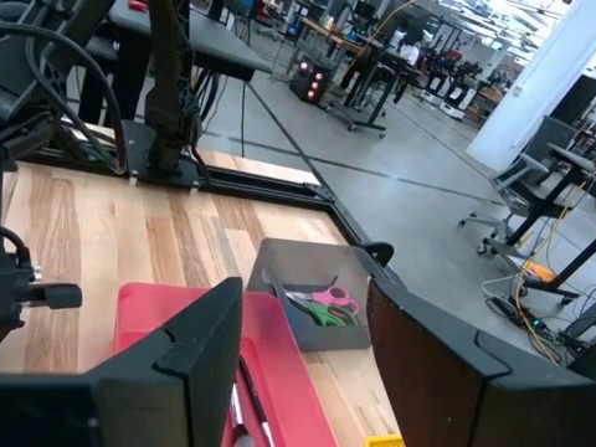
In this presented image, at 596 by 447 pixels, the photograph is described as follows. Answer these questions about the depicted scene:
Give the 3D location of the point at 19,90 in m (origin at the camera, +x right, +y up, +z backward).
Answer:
(-0.220, 0.105, -0.302)

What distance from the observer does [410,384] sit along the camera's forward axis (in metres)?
0.08

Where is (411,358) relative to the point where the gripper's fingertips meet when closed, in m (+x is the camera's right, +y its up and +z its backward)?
(0.020, -0.007, 0.029)

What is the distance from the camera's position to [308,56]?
5282 millimetres

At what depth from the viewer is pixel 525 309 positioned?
10.099ft

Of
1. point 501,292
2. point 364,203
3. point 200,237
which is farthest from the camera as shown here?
point 364,203

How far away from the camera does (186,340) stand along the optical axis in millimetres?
69

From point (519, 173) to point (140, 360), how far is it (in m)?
4.07

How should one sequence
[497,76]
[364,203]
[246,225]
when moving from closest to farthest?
[246,225] → [364,203] → [497,76]

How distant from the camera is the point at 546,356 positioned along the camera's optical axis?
2.70 meters

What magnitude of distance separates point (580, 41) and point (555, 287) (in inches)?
132.04

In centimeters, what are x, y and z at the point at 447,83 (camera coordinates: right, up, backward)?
(217.0, 203.7, -605.9)

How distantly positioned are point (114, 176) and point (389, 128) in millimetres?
5705

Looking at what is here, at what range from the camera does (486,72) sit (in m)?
5.88

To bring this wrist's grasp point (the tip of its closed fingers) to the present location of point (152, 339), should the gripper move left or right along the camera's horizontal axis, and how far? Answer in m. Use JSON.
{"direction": "left", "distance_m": 0.028}

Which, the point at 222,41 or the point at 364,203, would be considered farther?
the point at 364,203

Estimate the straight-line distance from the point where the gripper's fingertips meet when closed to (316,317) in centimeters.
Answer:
48.5

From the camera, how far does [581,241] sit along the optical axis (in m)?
3.69

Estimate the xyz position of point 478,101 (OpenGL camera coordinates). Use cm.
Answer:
(263.4, 179.1, -611.5)

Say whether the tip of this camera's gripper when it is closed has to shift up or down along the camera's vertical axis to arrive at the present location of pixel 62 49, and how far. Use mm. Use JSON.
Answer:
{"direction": "up", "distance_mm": 165}

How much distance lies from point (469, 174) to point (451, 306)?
11.459ft

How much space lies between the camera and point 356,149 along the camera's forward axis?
466.5 cm

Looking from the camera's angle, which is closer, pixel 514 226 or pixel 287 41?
pixel 514 226

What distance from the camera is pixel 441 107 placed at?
6205 millimetres

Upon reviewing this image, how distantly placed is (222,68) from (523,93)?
534.6 centimetres

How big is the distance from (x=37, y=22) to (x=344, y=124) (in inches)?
203.24

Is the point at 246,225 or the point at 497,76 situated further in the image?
the point at 497,76
